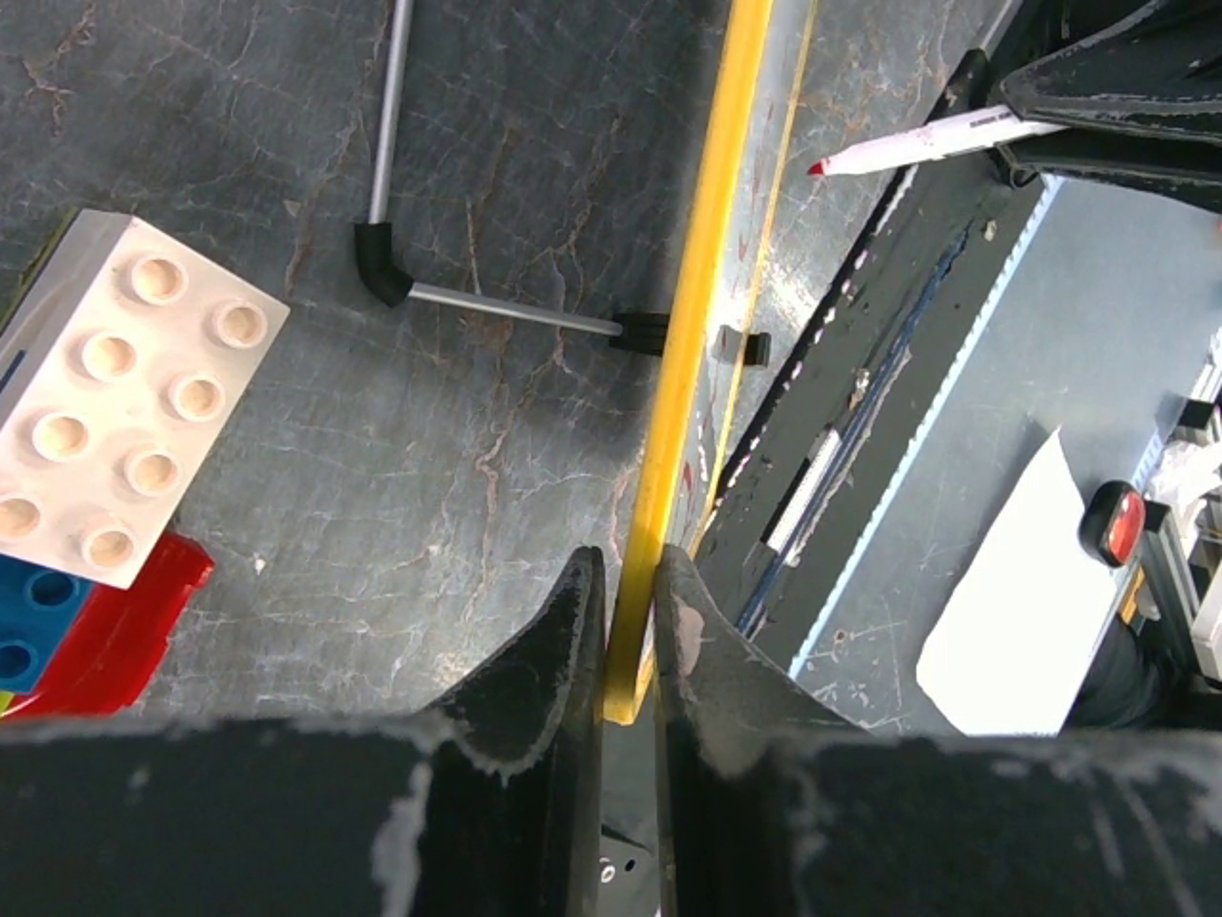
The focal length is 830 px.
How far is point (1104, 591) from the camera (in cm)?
74.7
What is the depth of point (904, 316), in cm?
44.2
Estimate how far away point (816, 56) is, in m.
0.353
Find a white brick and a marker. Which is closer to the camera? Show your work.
White brick: pixel (157, 329), depth ≈ 15.1 cm
Marker: pixel (982, 128), depth ≈ 21.5 cm
Depths: 15.1 < 21.5
Closer to the camera: white brick
